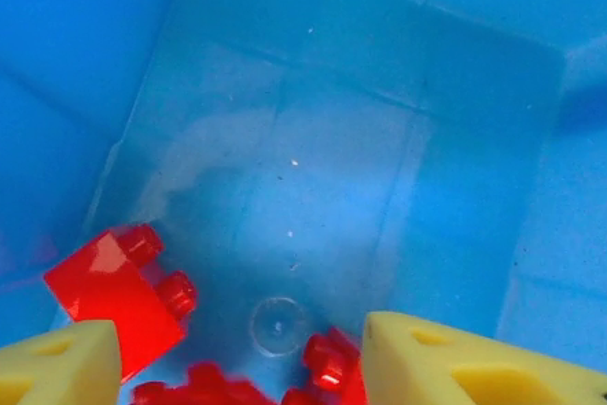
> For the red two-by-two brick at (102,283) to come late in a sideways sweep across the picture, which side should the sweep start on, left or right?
Right.
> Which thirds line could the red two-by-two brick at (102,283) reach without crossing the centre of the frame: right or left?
Left.
